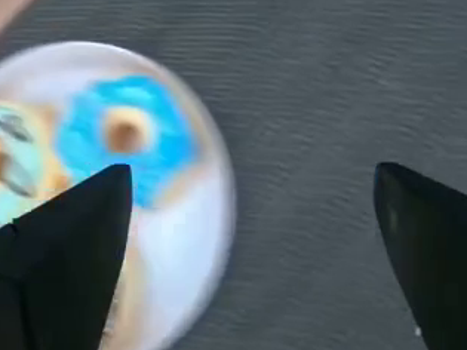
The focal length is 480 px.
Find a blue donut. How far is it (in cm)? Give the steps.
Location: (138, 92)
Edge pixels: (71, 109), (184, 165)
Span in the image = sqrt((184 - 71)^2 + (165 - 109)^2) = 126 px
Physical span: about 7.6 cm
Distance = focal length * physical span / span in the image = 480 * 7.6 / 126 = 29.0 cm
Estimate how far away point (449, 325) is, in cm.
7.8
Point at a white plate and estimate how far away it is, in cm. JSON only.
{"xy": [184, 232], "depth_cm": 28.3}
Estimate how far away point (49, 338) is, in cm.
6.7
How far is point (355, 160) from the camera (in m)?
0.28
